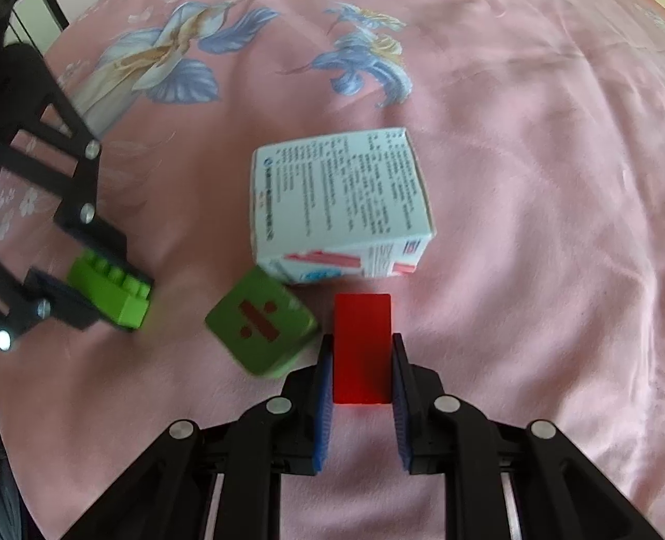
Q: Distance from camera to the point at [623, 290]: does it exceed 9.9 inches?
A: no
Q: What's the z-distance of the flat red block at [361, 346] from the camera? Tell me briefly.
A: Approximately 4.2 inches.
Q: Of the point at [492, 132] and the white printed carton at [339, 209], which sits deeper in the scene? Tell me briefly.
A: Probably the point at [492, 132].
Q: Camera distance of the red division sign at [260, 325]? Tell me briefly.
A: Around 4.0 inches.
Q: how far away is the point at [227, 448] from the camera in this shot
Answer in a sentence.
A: The camera is 2.7 inches from the point at [227, 448].
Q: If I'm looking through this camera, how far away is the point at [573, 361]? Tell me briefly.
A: About 4.1 inches.
